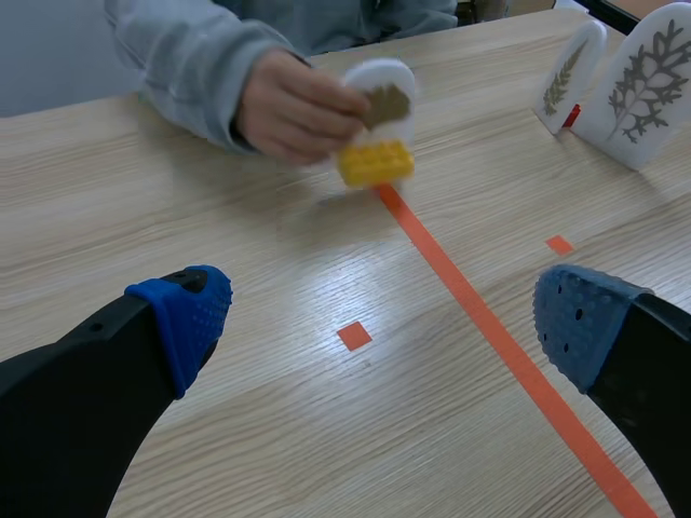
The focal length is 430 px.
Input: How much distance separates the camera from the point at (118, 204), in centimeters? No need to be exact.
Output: 39 centimeters
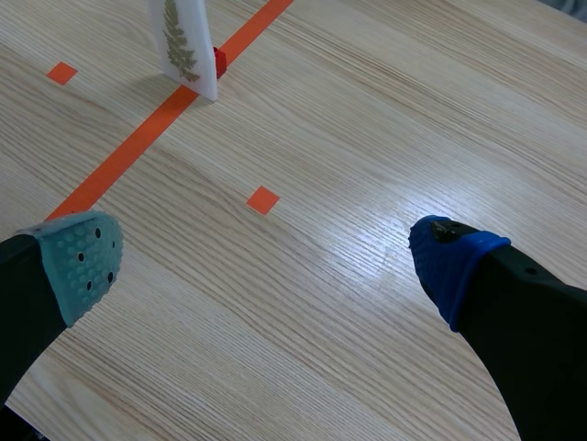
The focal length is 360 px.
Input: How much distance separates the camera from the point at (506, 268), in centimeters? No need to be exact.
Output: 8 centimeters
